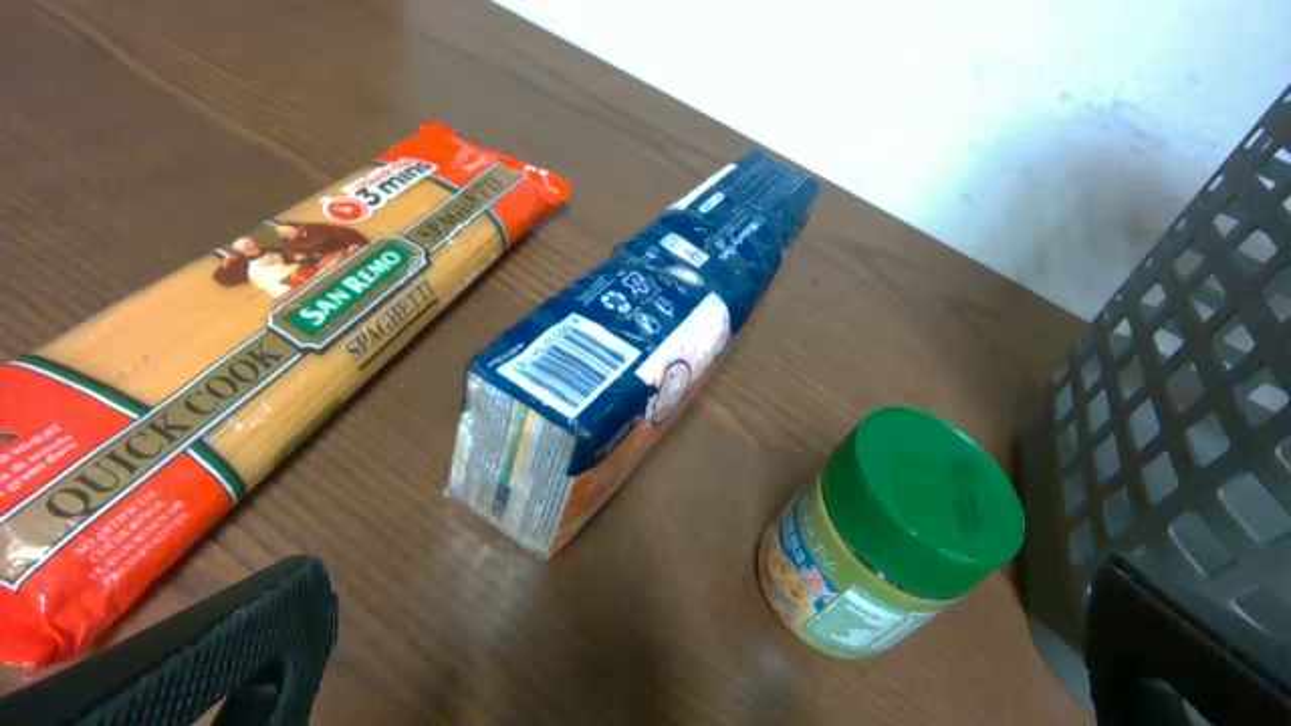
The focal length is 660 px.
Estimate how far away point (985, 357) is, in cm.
46.5
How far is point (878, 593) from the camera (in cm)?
22.4
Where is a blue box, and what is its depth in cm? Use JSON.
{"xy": [628, 345], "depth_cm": 23.9}
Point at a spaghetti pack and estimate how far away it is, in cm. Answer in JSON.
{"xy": [265, 345], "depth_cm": 24.0}
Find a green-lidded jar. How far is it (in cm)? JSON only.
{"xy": [900, 535], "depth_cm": 21.1}
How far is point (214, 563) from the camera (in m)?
0.21
